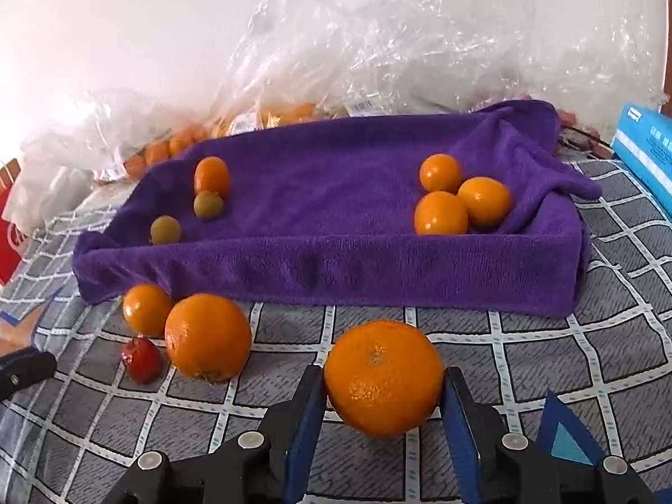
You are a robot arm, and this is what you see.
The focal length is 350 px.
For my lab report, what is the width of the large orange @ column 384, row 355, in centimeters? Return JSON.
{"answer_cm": 3.9}
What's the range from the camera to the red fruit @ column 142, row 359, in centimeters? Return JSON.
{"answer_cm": 14.6}
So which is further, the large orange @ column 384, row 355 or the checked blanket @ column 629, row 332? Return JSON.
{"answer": "checked blanket"}
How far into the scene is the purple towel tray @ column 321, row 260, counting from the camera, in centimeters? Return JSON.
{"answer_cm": 16.7}
